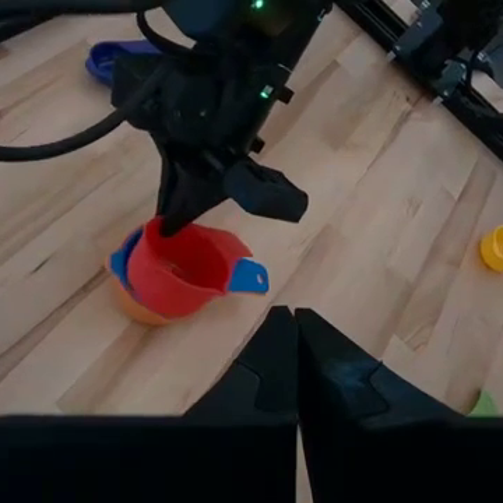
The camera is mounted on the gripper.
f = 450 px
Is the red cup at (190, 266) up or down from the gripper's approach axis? down
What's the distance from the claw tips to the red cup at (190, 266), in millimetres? 290 mm
